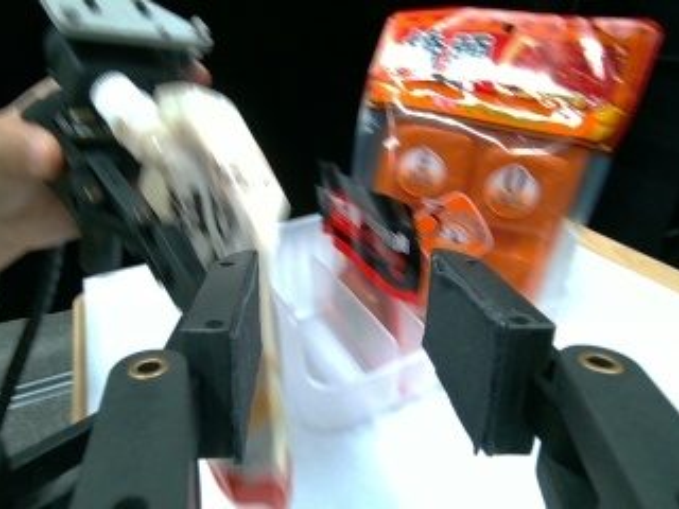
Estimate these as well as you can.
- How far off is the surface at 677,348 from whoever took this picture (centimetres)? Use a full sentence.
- The distance between the lens and the surface at 677,348 is 37.9 cm.
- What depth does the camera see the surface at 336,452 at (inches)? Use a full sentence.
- From the viewpoint of this photo, the surface at 336,452 is 11.6 in away.
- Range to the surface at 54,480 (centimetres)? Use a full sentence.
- The surface at 54,480 has a depth from the camera of 5.9 cm.
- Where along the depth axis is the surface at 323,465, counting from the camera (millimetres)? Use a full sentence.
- The distance between the lens and the surface at 323,465 is 287 mm.
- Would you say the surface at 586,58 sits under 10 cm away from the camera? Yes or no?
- No.
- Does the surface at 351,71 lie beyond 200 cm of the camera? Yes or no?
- No.
